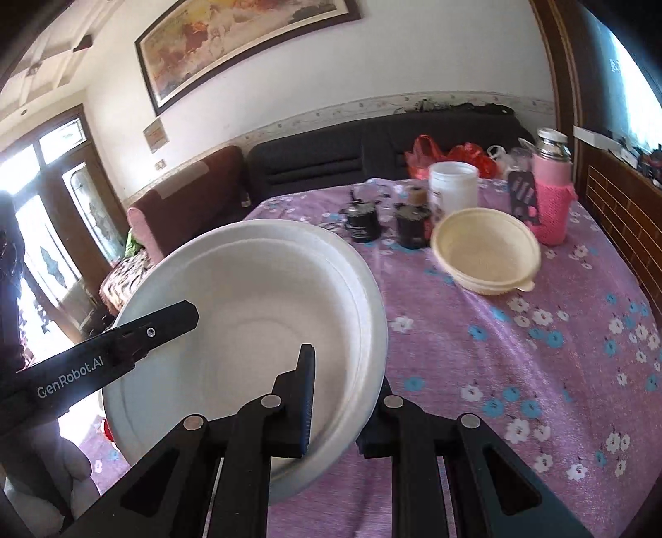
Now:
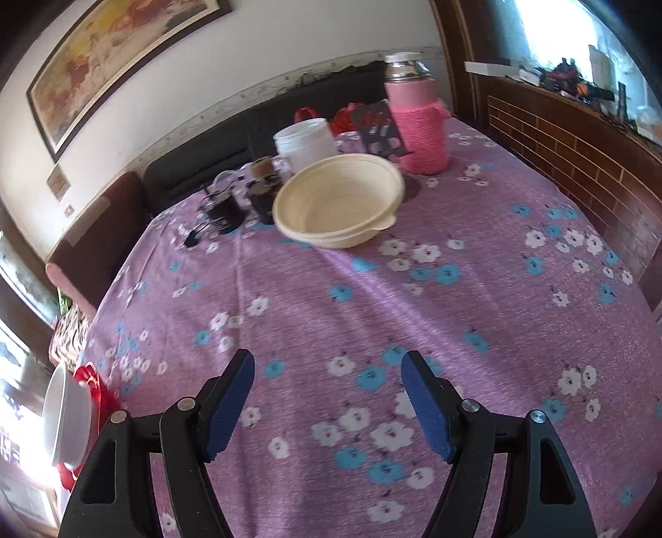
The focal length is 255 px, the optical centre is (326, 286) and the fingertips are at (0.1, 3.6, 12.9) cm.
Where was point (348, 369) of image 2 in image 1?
[477, 397]
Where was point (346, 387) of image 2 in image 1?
[473, 411]
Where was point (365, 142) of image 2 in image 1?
[512, 204]
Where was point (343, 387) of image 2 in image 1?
[471, 411]
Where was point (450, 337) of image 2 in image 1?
[553, 388]
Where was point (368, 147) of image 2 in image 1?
[513, 210]
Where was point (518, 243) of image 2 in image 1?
[604, 327]
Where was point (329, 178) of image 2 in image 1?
[479, 228]
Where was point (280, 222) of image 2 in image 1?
[438, 255]
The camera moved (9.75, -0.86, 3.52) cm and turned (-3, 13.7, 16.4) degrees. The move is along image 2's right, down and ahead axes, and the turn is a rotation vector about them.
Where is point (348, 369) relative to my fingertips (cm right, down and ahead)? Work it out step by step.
Same point in image 1: (477, 397)
Lens distortion: too large to triangulate
Depth by eye ≈ 19.2 cm
Right of the camera ≈ 1.7 cm
Down from the camera ≈ 6.5 cm
Offset = (right, down, depth) − fingertips = (1.7, 6.5, 19.2) − (0.1, 3.6, 12.9) = (1.6, 2.9, 6.3) cm
Would closing now pinch that exact spot? no
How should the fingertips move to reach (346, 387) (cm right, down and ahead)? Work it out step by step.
Same point in image 1: (473, 411)
Lens distortion: too large to triangulate
Depth by eye ≈ 18.3 cm
Right of the camera ≈ 1.5 cm
Down from the camera ≈ 7.7 cm
Offset = (right, down, depth) − fingertips = (1.5, 7.7, 18.3) − (0.1, 3.6, 12.9) = (1.4, 4.1, 5.4) cm
Would closing now pinch that exact spot? no
